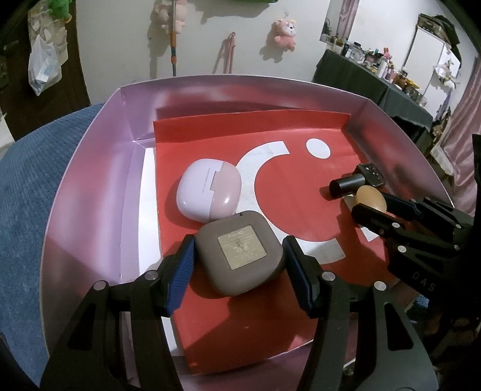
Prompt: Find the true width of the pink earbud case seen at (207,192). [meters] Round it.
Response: roughly 0.05 m

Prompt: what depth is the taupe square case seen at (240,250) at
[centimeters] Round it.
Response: Around 10 cm.

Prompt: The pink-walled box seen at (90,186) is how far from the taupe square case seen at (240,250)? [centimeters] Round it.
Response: My estimate is 10 cm.

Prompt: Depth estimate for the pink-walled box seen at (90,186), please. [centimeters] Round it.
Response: Somewhere near 9 cm.

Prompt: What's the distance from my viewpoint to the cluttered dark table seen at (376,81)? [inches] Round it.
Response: I'd estimate 30 in.

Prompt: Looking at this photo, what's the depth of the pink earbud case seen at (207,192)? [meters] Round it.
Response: Somewhere near 0.13 m.

